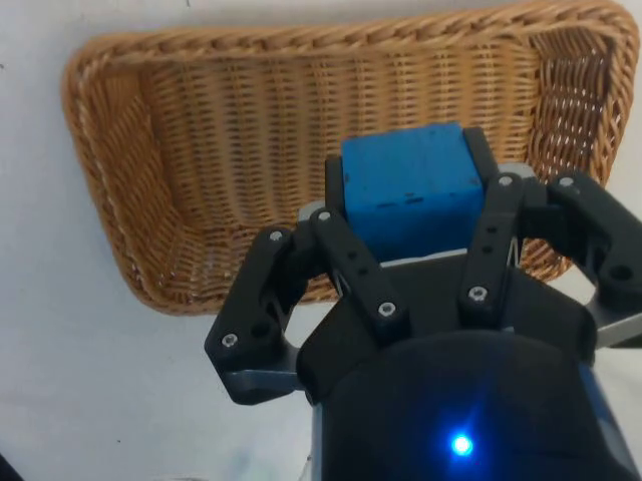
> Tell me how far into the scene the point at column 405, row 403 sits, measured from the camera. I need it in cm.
11.1 centimetres.
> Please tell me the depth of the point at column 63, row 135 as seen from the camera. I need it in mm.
385 millimetres.
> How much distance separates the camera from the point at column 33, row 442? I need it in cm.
61.0 centimetres.
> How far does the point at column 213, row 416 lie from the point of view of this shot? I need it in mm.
607 millimetres.
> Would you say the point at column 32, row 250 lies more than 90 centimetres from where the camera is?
No.
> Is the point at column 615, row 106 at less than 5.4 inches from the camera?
No.
